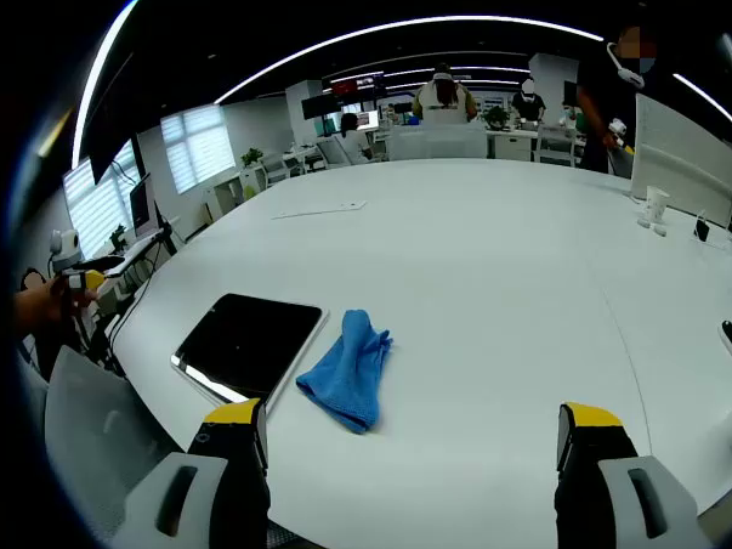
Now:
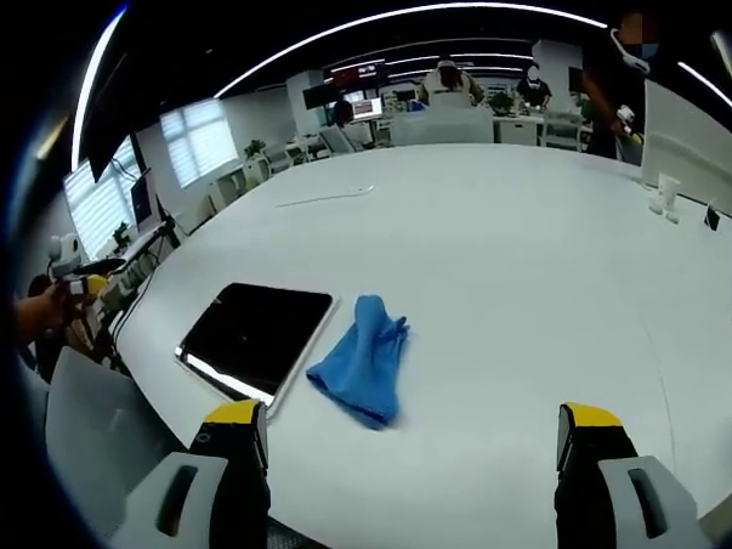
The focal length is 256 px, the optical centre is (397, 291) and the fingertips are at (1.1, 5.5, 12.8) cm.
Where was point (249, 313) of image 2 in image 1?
[243, 323]
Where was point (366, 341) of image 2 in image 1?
[351, 352]
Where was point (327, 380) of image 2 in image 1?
[314, 388]
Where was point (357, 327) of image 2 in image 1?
[343, 339]
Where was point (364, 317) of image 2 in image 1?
[350, 330]
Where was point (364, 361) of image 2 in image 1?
[349, 370]
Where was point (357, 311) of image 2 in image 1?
[344, 324]
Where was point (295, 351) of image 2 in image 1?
[286, 360]
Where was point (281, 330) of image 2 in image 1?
[272, 341]
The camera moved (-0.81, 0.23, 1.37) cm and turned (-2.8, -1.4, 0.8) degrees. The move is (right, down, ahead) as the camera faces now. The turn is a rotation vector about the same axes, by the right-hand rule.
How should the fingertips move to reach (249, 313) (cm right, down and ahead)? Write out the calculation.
Same point in image 1: (243, 323)
Lens distortion: too large to triangulate
Depth by eye ≈ 28.9 cm
Right of the camera ≈ -19.1 cm
Down from the camera ≈ 2.9 cm
From the fingertips = (right, down, depth) - fingertips = (-19.1, 2.9, 28.9) - (1.1, 5.5, 12.8) = (-20.2, -2.6, 16.1) cm
Between the fingers? no
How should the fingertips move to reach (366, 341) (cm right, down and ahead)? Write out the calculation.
Same point in image 1: (351, 352)
Lens distortion: small
With the camera's turn undone = (351, 352) rotated by (2.8, 1.4, -0.8) degrees = (359, 339)
Shift in x = 359 - 366 = -7 px, too small to triangulate
Depth by eye ≈ 21.6 cm
Right of the camera = (x - centre x) × depth / focal length = (366 - 397) × 21.6 / 256 = -2.6 cm
Down from the camera = (y - centre y) × depth / focal length = (341 - 291) × 21.6 / 256 = 4.2 cm
From the fingertips = (right, down, depth) - fingertips = (-2.6, 4.2, 21.6) - (1.1, 5.5, 12.8) = (-3.7, -1.3, 8.8) cm
Between the fingers? no
